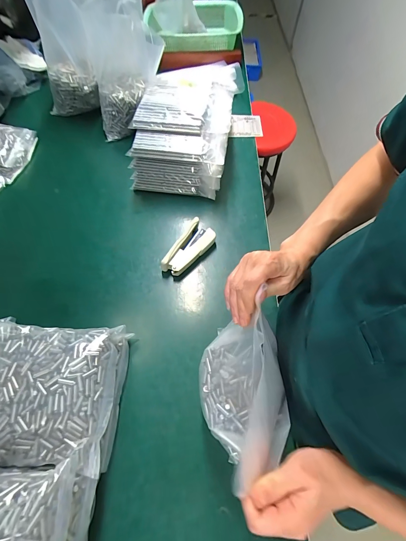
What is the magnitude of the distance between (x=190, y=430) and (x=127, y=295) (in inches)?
9.69

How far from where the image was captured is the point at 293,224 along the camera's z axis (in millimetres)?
1746

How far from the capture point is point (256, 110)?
47.20 inches

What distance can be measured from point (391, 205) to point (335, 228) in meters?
0.19

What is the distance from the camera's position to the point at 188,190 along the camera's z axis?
0.60m

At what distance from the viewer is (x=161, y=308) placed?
498 millimetres

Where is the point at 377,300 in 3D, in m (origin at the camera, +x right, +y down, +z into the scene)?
(0.109, 0.019, 0.173)

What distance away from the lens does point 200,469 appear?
0.38 metres

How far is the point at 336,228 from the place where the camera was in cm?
34.7

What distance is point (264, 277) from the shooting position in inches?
11.59

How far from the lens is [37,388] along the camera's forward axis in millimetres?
341

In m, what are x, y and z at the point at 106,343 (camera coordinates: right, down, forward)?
(-0.135, 0.103, 0.389)

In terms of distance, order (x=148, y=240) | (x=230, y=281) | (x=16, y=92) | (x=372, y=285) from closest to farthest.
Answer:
1. (x=372, y=285)
2. (x=230, y=281)
3. (x=148, y=240)
4. (x=16, y=92)

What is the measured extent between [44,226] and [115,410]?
38.9cm

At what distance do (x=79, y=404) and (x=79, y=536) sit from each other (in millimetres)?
132

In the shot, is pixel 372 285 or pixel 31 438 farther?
pixel 31 438

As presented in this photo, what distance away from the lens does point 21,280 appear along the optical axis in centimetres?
51.0

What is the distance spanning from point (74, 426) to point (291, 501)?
9.78 inches

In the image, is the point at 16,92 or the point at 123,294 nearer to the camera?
the point at 123,294

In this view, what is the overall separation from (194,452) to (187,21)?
3.727 feet

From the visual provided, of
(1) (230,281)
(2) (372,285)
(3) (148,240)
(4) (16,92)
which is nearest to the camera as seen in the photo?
(2) (372,285)

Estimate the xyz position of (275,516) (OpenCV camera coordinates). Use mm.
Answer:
(59, 201, 225)

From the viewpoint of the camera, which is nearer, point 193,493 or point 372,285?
point 372,285
